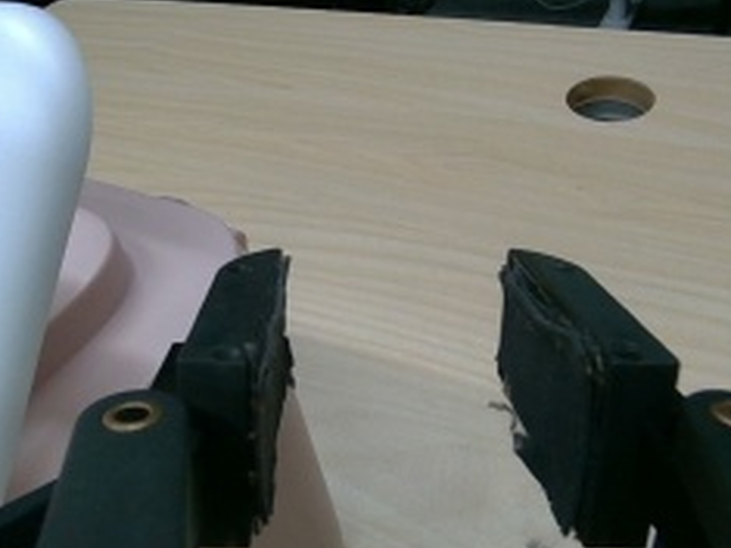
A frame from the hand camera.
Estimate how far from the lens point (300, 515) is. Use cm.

Approximately 19.8cm.

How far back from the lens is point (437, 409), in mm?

I'd say 277mm.

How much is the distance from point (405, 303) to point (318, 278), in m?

Roughly 0.047m in a straight line.

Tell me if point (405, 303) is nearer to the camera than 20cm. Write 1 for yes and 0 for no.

0

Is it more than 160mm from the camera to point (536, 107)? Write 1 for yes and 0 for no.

1

